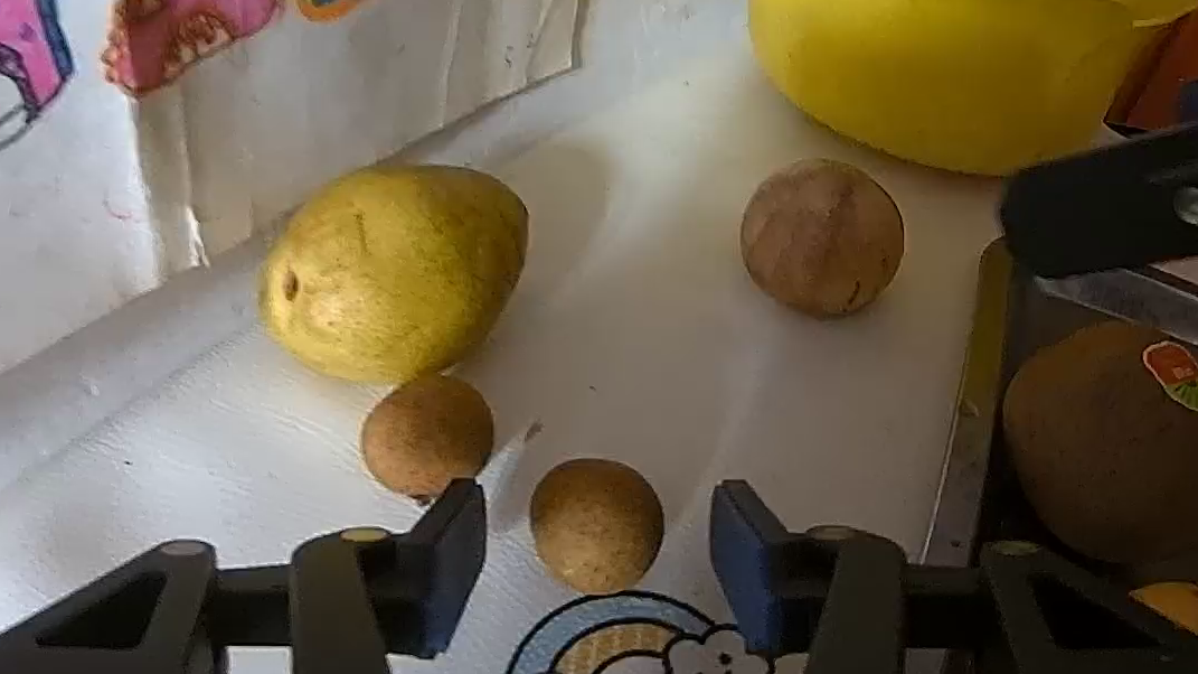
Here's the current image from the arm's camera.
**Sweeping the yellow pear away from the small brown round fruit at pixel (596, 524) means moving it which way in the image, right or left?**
left

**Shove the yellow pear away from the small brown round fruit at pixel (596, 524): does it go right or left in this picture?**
left

